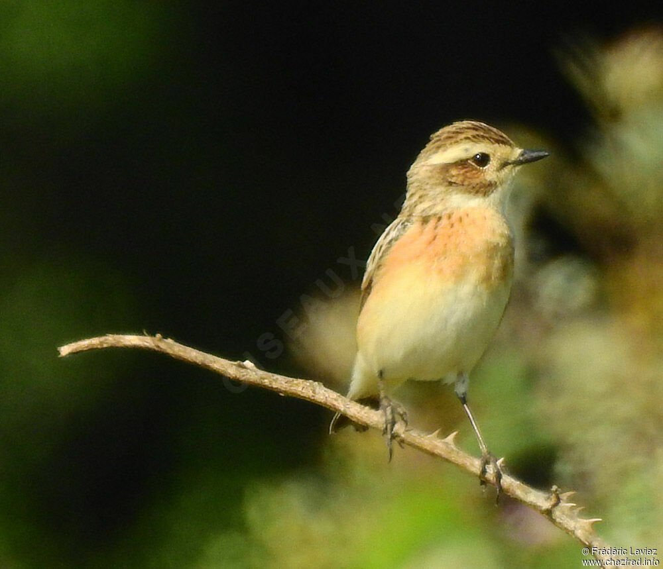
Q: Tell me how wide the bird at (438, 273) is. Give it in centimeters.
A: Just about 4 centimeters.
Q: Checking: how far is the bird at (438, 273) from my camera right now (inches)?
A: That's 17 inches.
